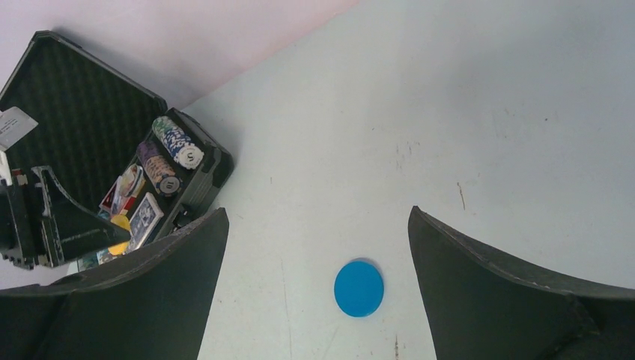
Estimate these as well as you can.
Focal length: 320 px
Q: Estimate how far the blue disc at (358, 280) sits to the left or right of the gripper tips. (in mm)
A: right 37 mm
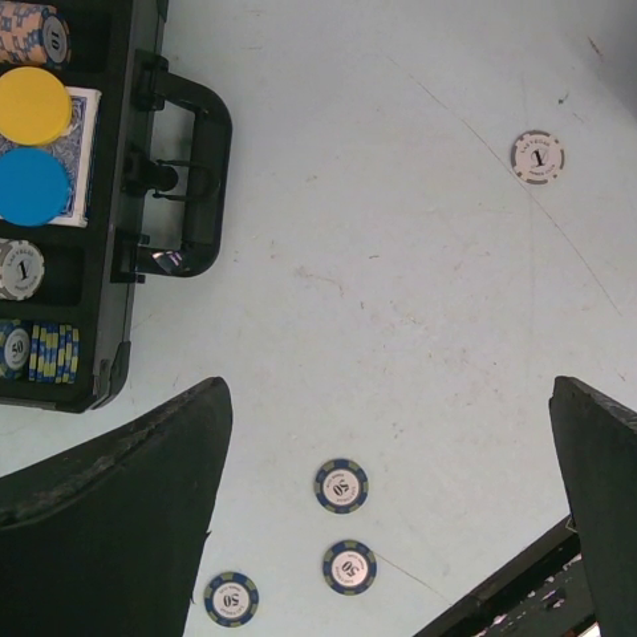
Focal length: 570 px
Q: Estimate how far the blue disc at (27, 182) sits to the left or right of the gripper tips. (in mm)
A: left 234 mm
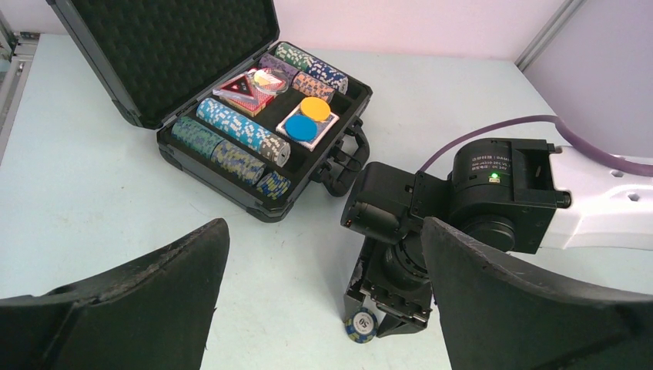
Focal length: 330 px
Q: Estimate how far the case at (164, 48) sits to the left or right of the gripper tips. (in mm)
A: left 222 mm
